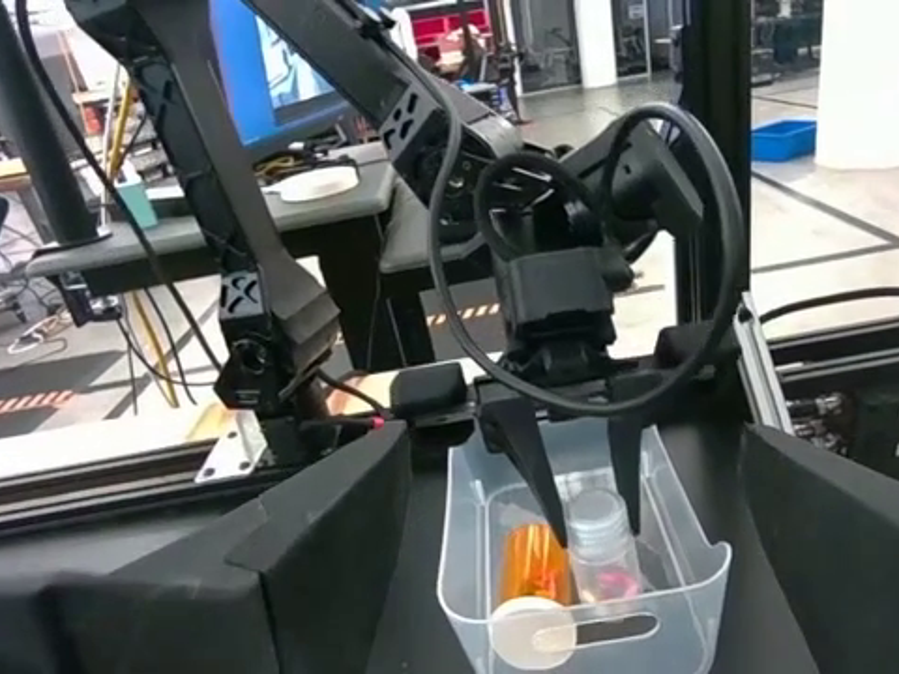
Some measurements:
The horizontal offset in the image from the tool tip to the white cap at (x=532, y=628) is 7mm to the left.
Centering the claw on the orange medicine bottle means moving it 6mm to the left and 176mm down.
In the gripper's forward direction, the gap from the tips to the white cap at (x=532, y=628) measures 126mm.
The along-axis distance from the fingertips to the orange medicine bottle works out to 189mm.
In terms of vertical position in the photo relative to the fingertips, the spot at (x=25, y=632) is further down.
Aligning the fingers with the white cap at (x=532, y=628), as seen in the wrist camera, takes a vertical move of 169mm down.
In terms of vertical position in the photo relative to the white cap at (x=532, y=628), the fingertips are further up.
